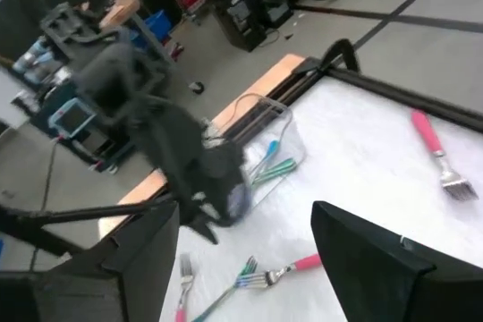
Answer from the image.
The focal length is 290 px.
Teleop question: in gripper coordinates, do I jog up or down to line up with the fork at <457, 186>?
down
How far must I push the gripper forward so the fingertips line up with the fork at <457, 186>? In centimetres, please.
25.6
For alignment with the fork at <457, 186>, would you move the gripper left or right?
right
